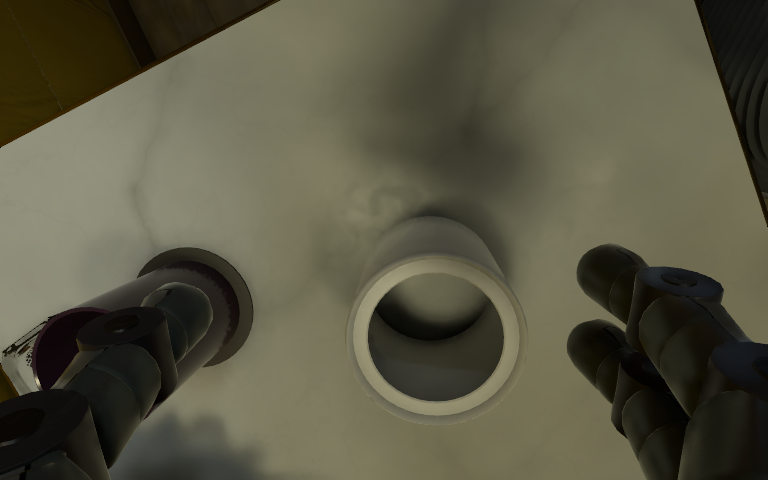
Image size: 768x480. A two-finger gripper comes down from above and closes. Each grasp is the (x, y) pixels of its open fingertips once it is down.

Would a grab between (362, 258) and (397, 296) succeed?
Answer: Yes

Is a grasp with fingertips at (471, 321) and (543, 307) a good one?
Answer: Yes

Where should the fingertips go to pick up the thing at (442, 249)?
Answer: [[479, 321], [534, 317]]

